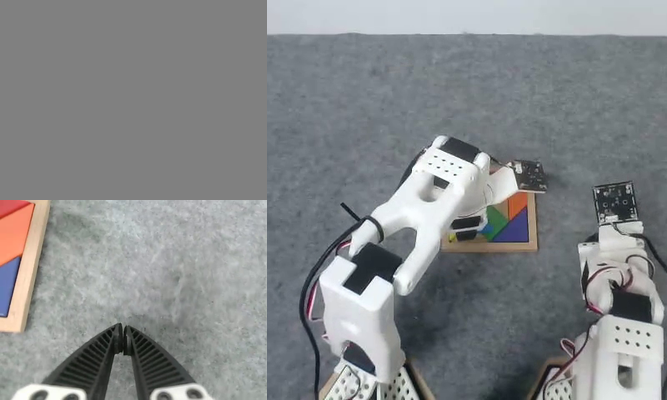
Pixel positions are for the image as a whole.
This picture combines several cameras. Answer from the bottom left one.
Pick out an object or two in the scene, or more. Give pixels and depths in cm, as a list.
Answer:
- grey felt mat (167, 262): 18.3 cm

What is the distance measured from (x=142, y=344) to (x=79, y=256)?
0.336 ft

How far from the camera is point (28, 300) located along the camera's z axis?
0.150m

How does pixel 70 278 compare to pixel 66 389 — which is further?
pixel 70 278

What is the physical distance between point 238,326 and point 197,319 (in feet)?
0.136

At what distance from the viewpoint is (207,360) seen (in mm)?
166

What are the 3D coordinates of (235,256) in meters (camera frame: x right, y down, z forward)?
(0.107, -0.043, 0.198)

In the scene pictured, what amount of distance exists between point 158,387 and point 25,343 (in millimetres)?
115

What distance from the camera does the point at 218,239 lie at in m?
0.199

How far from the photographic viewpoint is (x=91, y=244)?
17.5 cm

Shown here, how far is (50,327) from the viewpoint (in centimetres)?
15.2

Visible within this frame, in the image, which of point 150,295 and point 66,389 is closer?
point 66,389

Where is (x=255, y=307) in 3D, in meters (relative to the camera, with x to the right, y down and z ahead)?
(0.123, 0.010, 0.187)

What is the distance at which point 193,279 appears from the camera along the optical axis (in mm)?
183

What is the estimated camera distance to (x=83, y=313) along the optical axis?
159mm

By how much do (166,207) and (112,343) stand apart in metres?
0.157

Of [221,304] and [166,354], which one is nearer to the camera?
[166,354]

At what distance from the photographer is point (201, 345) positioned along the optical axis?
168 mm
